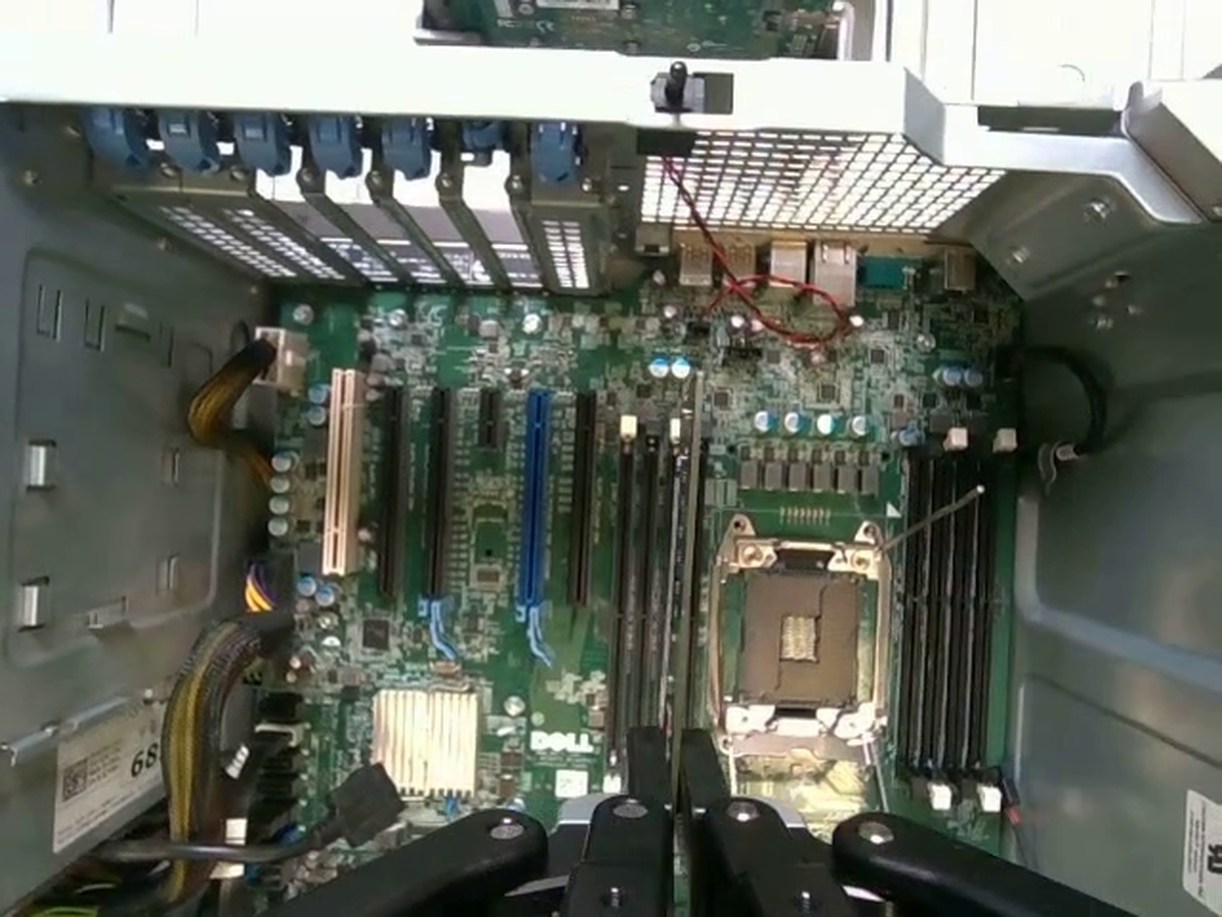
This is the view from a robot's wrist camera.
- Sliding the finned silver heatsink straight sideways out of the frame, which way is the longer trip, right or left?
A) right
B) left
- A
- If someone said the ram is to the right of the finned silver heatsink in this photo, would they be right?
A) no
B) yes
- B
